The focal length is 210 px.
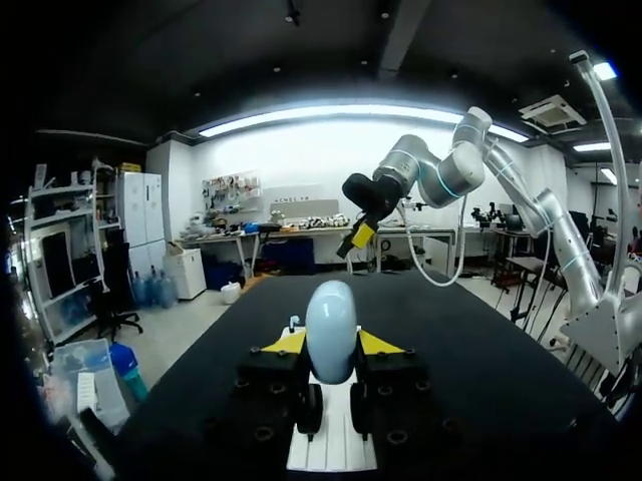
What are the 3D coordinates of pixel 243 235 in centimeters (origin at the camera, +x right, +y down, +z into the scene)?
(-122.6, -21.7, 260.9)

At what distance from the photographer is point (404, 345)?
1.132 feet

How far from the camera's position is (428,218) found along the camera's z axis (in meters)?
2.929

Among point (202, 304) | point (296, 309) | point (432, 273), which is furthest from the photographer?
point (202, 304)

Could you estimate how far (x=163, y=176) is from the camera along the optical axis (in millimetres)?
2462

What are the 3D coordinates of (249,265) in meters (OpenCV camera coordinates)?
(-1.218, 0.178, 2.800)

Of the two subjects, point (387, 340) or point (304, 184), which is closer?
point (387, 340)

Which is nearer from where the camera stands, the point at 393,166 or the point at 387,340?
the point at 387,340

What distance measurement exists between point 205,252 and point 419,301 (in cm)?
347.8

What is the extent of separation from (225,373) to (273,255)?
2.676 m

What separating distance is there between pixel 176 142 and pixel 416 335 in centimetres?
420.0

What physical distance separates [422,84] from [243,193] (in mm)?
3351

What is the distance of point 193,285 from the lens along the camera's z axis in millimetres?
2278

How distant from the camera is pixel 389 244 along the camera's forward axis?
285.1cm

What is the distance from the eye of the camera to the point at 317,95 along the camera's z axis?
2442 mm

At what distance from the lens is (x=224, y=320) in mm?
450

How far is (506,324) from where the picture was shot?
0.340m

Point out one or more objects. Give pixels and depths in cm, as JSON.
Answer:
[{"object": "pale blue case", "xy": [331, 342], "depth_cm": 8.6}]
